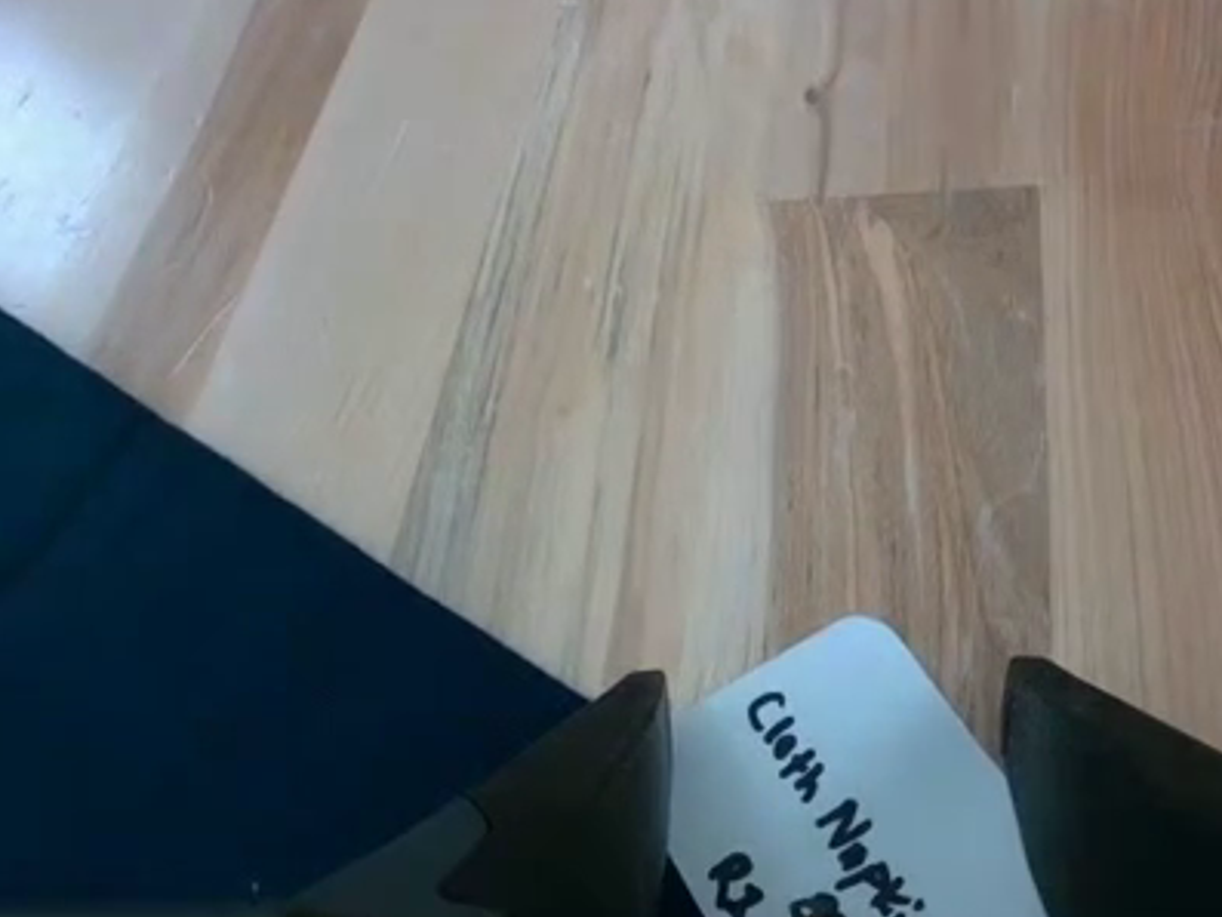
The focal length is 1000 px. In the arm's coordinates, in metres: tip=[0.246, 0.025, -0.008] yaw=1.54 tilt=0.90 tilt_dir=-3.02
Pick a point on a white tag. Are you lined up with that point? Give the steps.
White tag: pixel (841, 813)
Where the gripper would land, going straight down: (834, 719)
Gap right in the picture ≈ 0.000 m
Gap up in the picture ≈ -0.011 m
Picture right, in the arm's axes = (cos(yaw), sin(yaw)) = (cos(1.54), sin(1.54)) = (0.031, 1.000)
Picture up, in the arm's axes = (-sin(yaw), cos(yaw)) = (-1.000, 0.031)
Move = gap right × picture right + gap up × picture up = 0.000 × (0.031, 1.000) + (-0.011) × (-1.000, 0.031) = (0.011, 0.000) m
New position = tip + move = (0.246, 0.025) + (0.011, 0.000) = (0.257, 0.025) m
Distance to move = √(0.011² + 0.000²) = 0.011 m
Lined up (within 0.02 m)? 0.011 < 0.02, so yes
